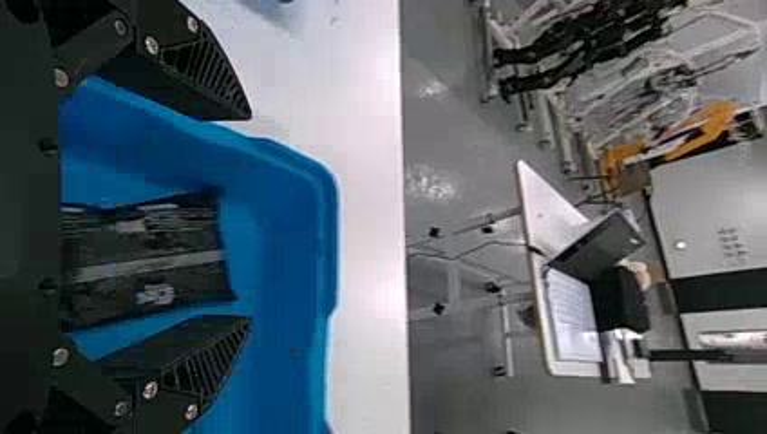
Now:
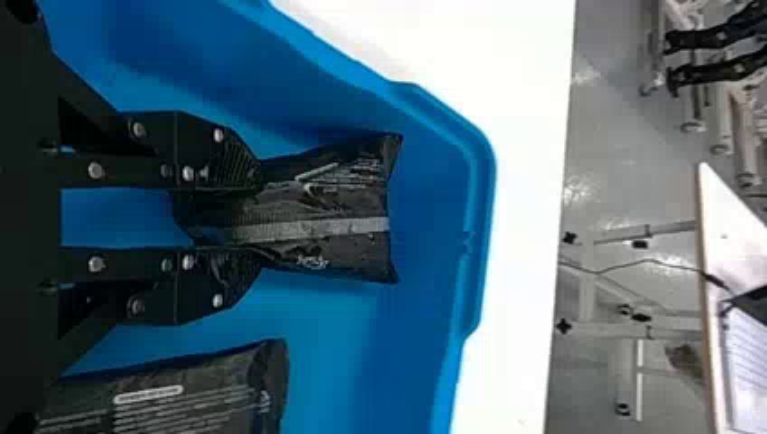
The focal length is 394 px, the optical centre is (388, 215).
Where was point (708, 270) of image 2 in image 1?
[531, 243]
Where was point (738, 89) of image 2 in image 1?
[551, 95]
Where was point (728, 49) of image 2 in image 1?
[540, 63]
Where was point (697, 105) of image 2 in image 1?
[524, 109]
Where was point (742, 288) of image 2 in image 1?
[554, 253]
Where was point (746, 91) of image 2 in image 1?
[556, 96]
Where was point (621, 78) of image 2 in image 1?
[464, 89]
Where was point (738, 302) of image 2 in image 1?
[554, 264]
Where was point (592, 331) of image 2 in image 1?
[460, 308]
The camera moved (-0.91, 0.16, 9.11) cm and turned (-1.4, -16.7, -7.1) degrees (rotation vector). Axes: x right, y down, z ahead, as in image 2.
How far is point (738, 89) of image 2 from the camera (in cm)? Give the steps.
In image 1: (551, 95)
Lens distortion: small
With the camera's turn undone = (551, 95) rotated by (1.4, 16.7, 7.1) degrees = (730, 93)
Shift in x = 730 - 738 = -8 px, too small to triangulate
Depth ≈ 363.2 cm
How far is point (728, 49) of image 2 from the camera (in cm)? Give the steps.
In image 1: (540, 63)
Lens distortion: small
With the camera's turn undone = (540, 63) rotated by (1.4, 16.7, 7.1) degrees = (720, 54)
Shift in x = 720 - 728 = -8 px, too small to triangulate
Depth ≈ 307.0 cm
